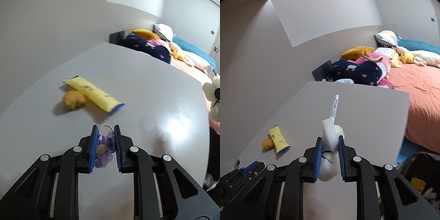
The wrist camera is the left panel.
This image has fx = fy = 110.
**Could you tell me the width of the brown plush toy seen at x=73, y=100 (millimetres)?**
Roughly 44 millimetres.

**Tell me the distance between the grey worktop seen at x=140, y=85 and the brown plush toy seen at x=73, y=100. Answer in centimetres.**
Roughly 17.6 centimetres.

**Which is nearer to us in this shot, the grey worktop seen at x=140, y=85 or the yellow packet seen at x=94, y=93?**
The yellow packet.

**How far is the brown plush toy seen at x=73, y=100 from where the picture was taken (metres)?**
Roughly 0.195 metres.

